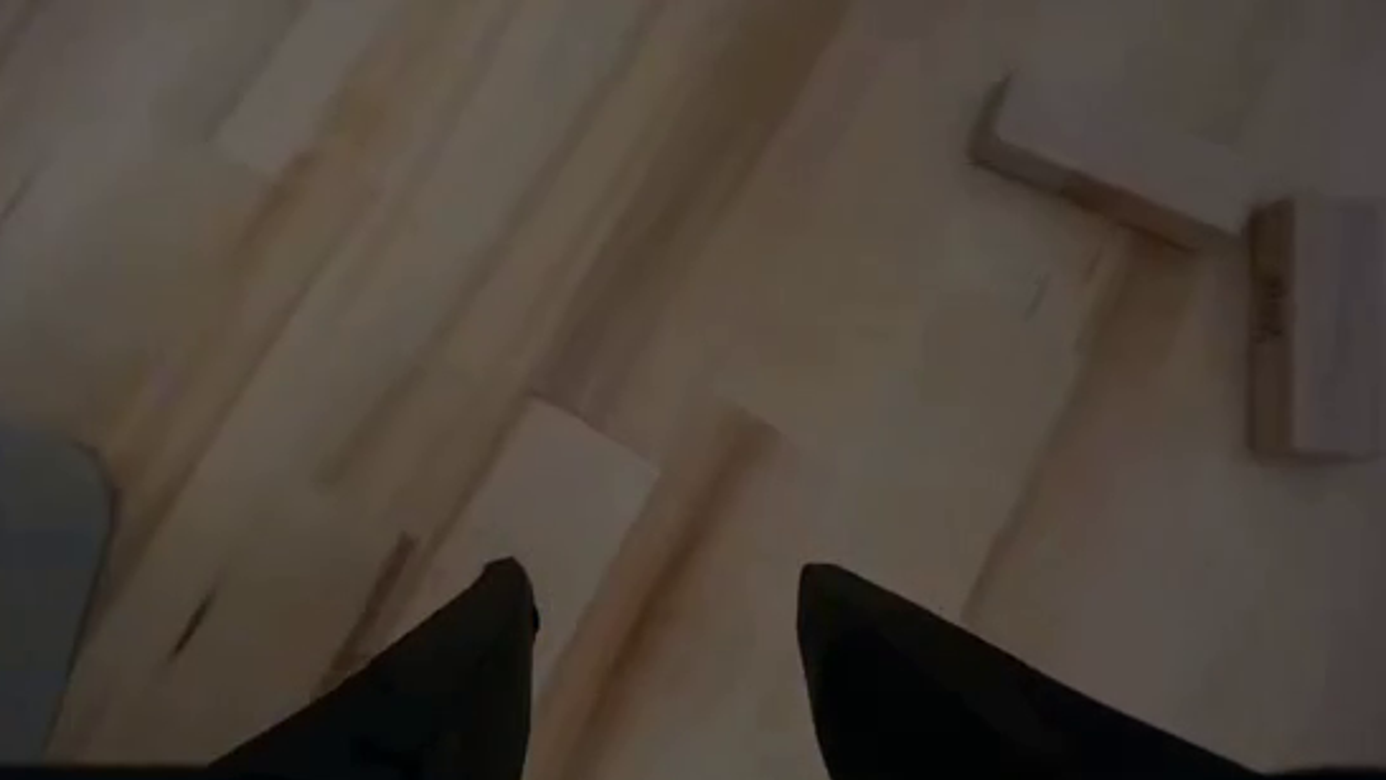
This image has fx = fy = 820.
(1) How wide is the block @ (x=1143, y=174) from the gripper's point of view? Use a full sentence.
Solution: A gripper closing on the block @ (x=1143, y=174) needs an opening of about 3.1 centimetres.
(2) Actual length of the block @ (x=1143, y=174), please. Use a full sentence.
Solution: At its longest, the block @ (x=1143, y=174) measures roughly 8.0 centimetres.
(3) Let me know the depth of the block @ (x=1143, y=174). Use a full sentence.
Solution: The z-distance from the camera to the block @ (x=1143, y=174) is 23.7 centimetres.
